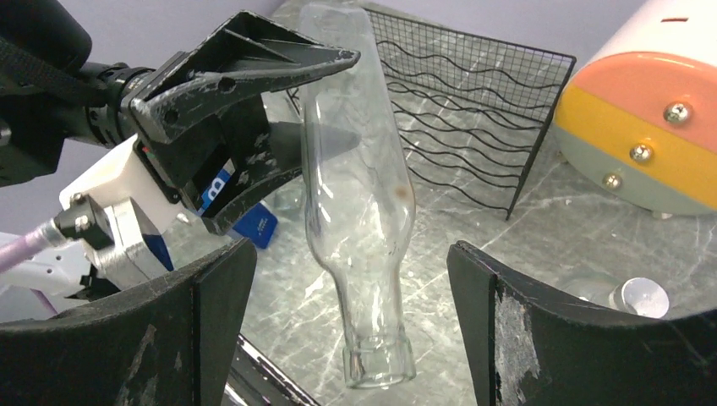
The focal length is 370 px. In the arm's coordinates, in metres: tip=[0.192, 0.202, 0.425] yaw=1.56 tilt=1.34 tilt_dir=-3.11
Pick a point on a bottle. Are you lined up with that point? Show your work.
Bottle: pixel (359, 211)
Going straight down, the gripper lands at: (364, 269)
Gap right in the image ≈ -0.002 m
Gap up in the image ≈ 0.029 m
Image right, in the arm's axes = (cos(yaw), sin(yaw)) = (cos(1.56), sin(1.56)) = (0.011, 1.000)
Image up, in the arm's axes = (-sin(yaw), cos(yaw)) = (-1.000, 0.011)
Move = gap right × image right + gap up × image up = -0.002 × (0.011, 1.000) + 0.029 × (-1.000, 0.011) = (-0.029, -0.002) m
Goal = tip + move = (0.192, 0.202) + (-0.029, -0.002) = (0.163, 0.200) m
Length of the move = √((-0.029)² + (-0.002)²) = 0.029 m
Lined up (within 0.02 m)? 0.029 ≥ 0.02, so no
